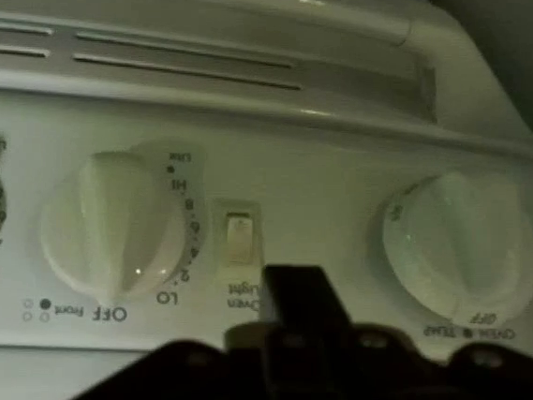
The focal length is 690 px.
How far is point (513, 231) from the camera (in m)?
0.241
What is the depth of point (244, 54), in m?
0.339
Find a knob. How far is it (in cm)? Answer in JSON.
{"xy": [112, 227], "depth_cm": 22.3}
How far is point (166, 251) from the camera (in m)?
0.236
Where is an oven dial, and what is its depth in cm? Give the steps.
Location: (461, 244)
Edge pixels: (430, 178), (497, 324)
Size in pixels = √((497 - 430)² + (324 - 178)²) = 161 px
Real size ≈ 5.7 cm
Distance from the camera = focal length · real size / size in pixels = 690 · 5.7 / 161 = 24.4 cm
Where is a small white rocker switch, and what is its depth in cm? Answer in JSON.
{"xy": [239, 239], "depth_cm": 25.5}
